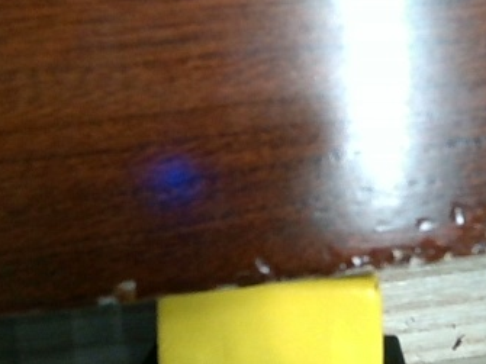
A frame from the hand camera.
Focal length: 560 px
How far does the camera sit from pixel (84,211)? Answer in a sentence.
It's about 8.5 cm away.
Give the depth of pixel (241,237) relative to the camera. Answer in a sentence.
I'd say 8.6 cm.
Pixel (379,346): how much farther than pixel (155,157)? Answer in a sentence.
Pixel (379,346) is 4.0 cm farther back.
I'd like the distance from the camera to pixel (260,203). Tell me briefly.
8.6 cm from the camera.
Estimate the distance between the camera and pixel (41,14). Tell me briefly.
8.2 cm from the camera.
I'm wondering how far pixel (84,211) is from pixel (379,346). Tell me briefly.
Straight line: 7.5 cm.
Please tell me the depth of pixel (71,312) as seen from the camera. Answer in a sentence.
It's roughly 18.0 cm from the lens.
